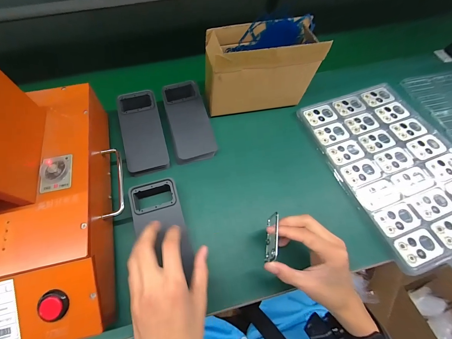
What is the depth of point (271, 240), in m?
0.29
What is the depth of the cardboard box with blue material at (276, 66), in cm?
41.1
